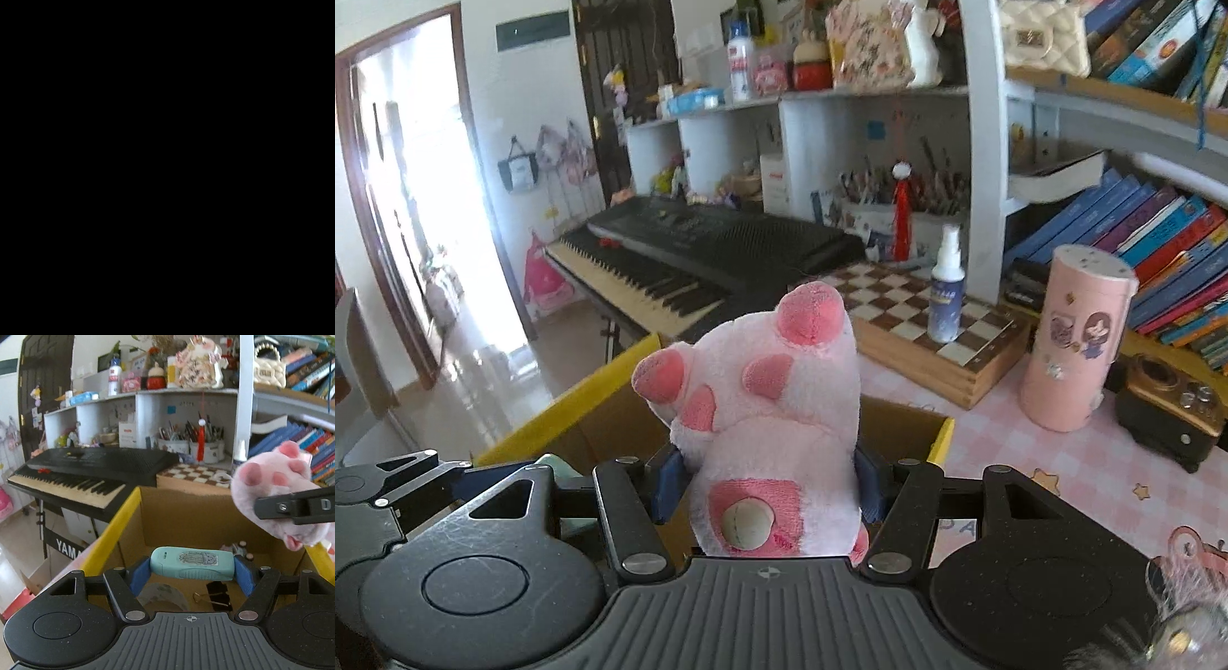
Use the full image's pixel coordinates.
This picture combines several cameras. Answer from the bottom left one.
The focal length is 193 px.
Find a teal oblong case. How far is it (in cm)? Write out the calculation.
Position in the image: (192, 563)
Edges: (149, 561), (234, 567)
Size in pixels = √((234 - 149)² + (567 - 561)²) = 85 px
Actual size ≈ 5.9 cm
Distance from the camera = focal length · actual size / size in pixels = 193 · 5.9 / 85 = 13.4 cm
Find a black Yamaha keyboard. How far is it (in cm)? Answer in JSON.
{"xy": [88, 474], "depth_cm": 57.8}
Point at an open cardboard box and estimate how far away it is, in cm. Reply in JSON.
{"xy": [192, 515], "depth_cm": 29.0}
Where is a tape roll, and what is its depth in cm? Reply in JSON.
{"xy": [163, 595], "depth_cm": 22.7}
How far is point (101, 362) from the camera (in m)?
0.771
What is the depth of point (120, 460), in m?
0.615
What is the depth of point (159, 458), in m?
0.603
